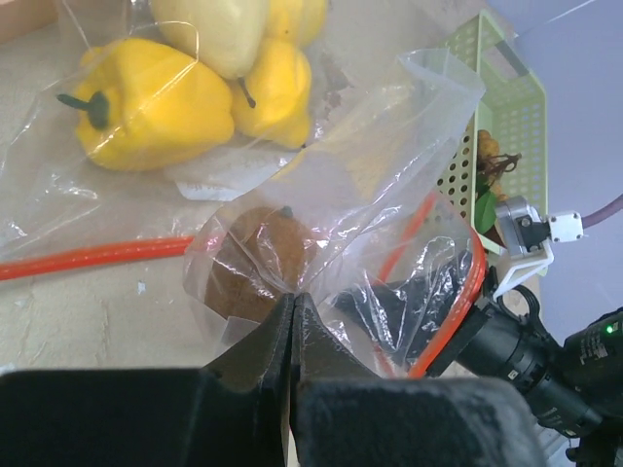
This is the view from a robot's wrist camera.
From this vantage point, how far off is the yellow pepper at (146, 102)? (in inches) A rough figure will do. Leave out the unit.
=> 8
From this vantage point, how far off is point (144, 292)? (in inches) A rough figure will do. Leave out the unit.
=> 10
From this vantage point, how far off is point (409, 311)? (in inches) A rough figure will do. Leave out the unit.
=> 10
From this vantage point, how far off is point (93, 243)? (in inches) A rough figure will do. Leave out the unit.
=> 9
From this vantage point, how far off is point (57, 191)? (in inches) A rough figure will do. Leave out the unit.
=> 9
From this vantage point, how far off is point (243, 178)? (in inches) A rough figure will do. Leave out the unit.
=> 12
